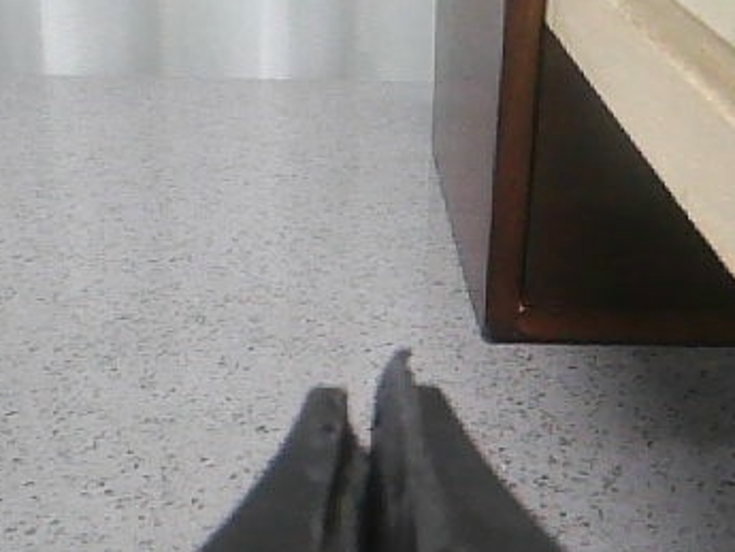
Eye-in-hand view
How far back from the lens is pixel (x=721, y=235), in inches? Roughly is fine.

7 in.

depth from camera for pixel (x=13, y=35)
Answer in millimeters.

747 mm.

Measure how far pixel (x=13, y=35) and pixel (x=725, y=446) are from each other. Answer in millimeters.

606 mm.

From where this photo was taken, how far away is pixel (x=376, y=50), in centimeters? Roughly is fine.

76 cm.

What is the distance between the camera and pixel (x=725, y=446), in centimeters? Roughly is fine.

31 cm.

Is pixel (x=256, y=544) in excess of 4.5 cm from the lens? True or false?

True.

